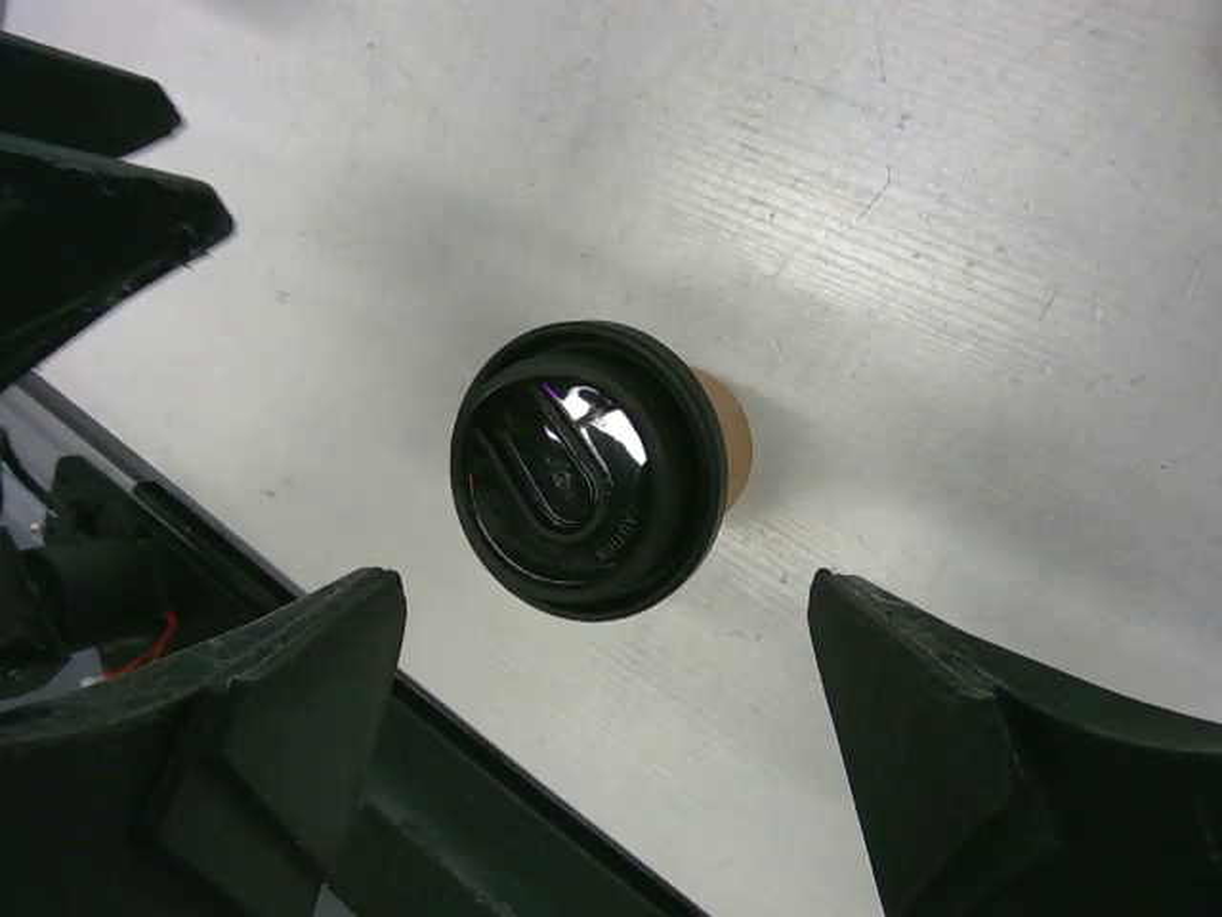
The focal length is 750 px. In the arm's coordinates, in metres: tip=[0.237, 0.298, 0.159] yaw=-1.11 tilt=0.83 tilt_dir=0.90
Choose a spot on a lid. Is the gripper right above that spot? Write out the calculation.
Lid: at (589, 469)
Going straight down, the gripper lands at: (684, 499)
Offset right in the picture ≈ -0.026 m
Offset up in the picture ≈ 0.008 m
Picture right, in the arm's axes = (cos(yaw), sin(yaw)) = (cos(-1.11), sin(-1.11)) = (0.445, -0.896)
Picture up, in the arm's axes = (-sin(yaw), cos(yaw)) = (0.896, 0.445)
Move = offset right × picture right + offset up × picture up = -0.026 × (0.445, -0.896) + 0.008 × (0.896, 0.445) = (-0.004, 0.027) m
Goal = tip + move = (0.237, 0.298) + (-0.004, 0.027) = (0.233, 0.325) m
Length of the move = √((-0.004)² + 0.027²) = 0.027 m
Lined up (within 0.02 m)? 0.027 ≥ 0.02, so no
